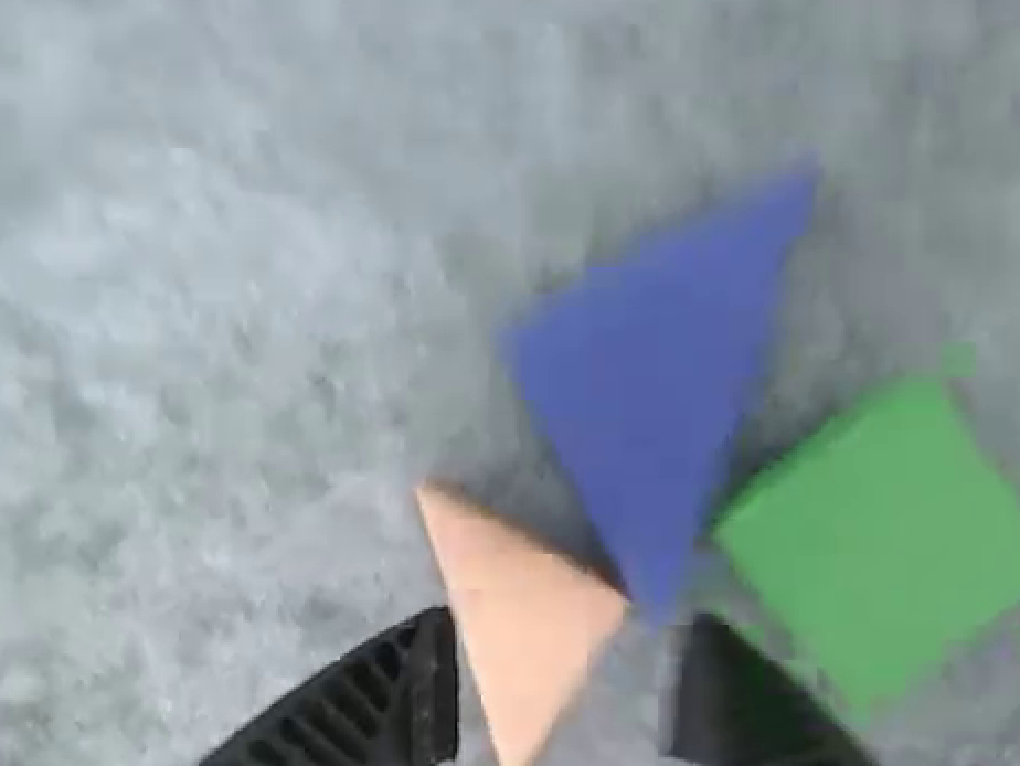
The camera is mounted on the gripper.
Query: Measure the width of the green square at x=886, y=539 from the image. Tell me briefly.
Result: A grasp on the green square at x=886, y=539 requires a jaw opening of about 3.6 cm.
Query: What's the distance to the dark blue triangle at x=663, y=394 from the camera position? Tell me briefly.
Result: Along the camera's viewing axis, the dark blue triangle at x=663, y=394 is 14.1 cm out.
